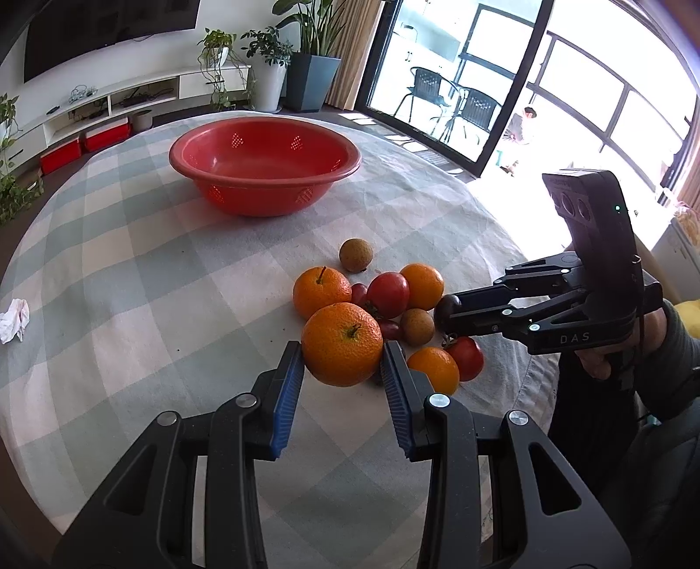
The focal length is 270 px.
Query: Are the camera and the spot at pixel 147,146 separated by more than 20cm?
Result: Yep.
Query: What is the distance between the camera and the spot at pixel 181,267 (cm)? Roughly is fine.
Result: About 20cm.
Query: Given 100cm, is the spot at pixel 399,128 nearer the camera than that?
Result: Nope.
Query: Compared with the red basket at 219,145, is the spot at pixel 237,252 farther from the camera?
Result: Nope.
Query: Not the pixel distance, the real one: how far is the spot at pixel 239,76 from the red basket at 219,145 (cm)? Roughly is fine.
Result: About 198cm.
Query: what is the distance from camera to the spot at pixel 239,76 minus the distance to the spot at pixel 239,160
In cm, please. Roughly is fine.
Result: About 121cm.
